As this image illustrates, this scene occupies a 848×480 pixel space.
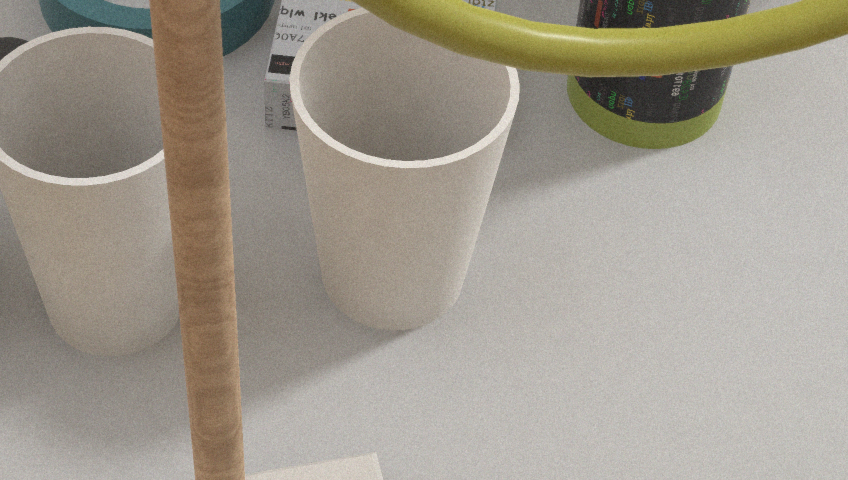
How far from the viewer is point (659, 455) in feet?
1.946

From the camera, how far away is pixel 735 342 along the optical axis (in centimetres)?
62.6

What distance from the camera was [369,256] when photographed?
1.909ft

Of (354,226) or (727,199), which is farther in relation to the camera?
(727,199)

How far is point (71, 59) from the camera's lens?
56.8 cm

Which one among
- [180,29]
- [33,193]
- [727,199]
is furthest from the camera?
[727,199]

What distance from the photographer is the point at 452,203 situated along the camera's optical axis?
22.04 inches

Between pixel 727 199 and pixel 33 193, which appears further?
pixel 727 199

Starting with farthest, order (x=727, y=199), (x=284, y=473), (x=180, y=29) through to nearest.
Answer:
(x=727, y=199) > (x=284, y=473) > (x=180, y=29)

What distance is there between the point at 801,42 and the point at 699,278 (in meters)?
0.254

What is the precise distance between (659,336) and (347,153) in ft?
0.503

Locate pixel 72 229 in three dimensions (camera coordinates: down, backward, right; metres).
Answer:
(-0.003, -0.541, -0.111)

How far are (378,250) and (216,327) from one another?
0.511 ft

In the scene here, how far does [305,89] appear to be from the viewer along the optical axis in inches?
22.47

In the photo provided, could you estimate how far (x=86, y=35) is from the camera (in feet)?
1.845

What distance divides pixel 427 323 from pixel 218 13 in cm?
28.6

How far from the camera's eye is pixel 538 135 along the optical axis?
0.686m

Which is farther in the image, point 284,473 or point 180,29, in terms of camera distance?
point 284,473

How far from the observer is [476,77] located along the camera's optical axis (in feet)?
1.926

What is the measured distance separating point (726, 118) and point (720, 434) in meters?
0.153

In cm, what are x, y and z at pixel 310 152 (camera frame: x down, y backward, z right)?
(-2.8, -55.6, -3.7)

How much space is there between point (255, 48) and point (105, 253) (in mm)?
179

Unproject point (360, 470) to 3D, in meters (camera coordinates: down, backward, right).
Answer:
(0.076, -0.566, -0.021)
